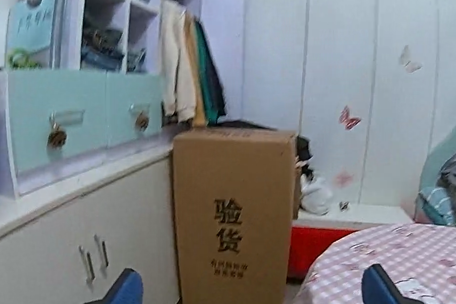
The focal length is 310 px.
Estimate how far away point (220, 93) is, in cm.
144.8
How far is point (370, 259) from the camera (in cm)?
51.9
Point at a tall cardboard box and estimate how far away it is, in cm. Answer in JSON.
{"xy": [232, 177], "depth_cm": 110.0}
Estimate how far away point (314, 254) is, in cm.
152.8
